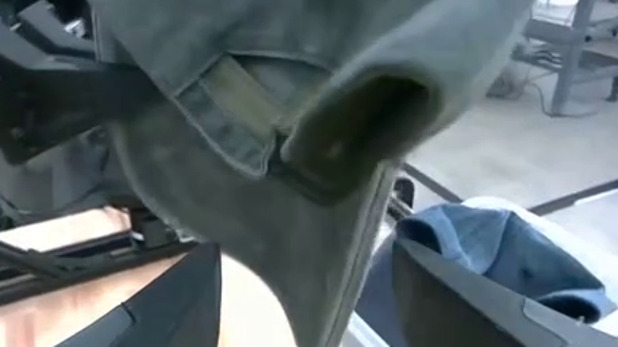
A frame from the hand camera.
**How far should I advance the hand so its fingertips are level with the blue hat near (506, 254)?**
around 0.328m

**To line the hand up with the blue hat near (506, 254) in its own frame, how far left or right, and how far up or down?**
0.226m to the right, then 0.174m down

